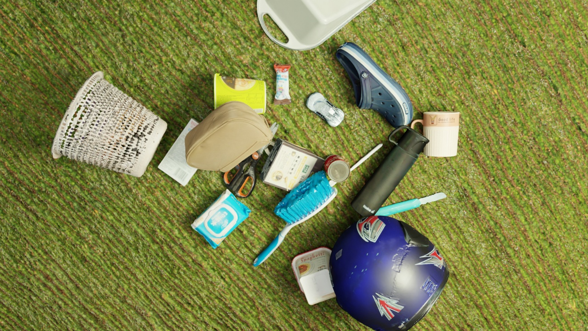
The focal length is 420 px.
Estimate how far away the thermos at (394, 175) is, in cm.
104.6
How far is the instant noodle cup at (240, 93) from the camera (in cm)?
102.6
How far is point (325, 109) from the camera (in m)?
1.045
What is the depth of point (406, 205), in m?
1.098
